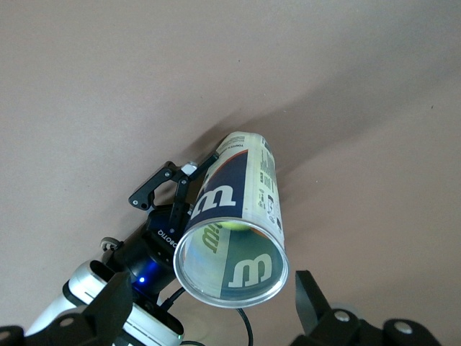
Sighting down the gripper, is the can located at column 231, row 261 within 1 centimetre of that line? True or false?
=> False.
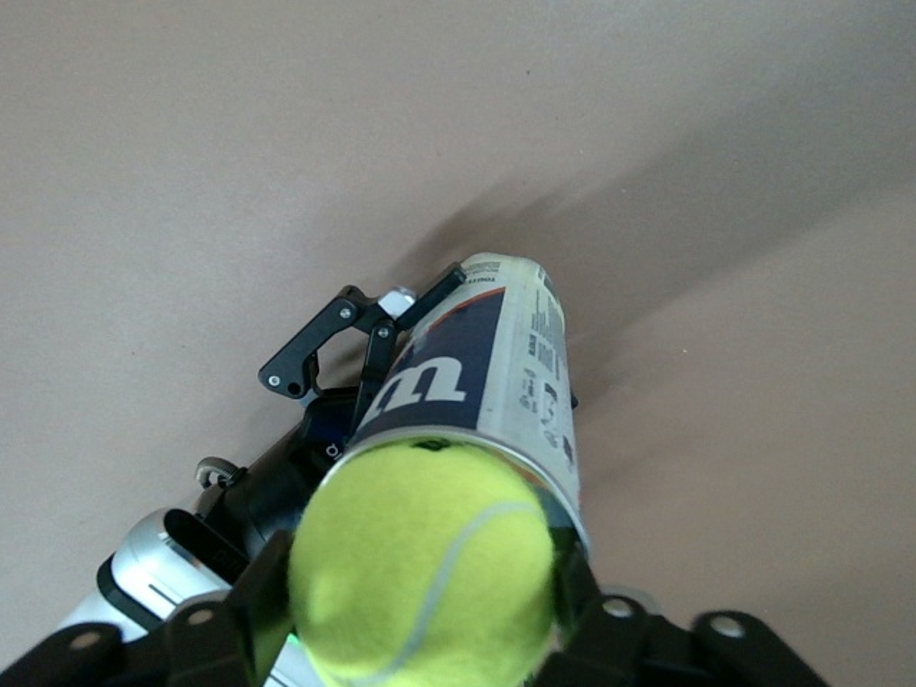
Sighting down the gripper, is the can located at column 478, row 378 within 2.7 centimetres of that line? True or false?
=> False.
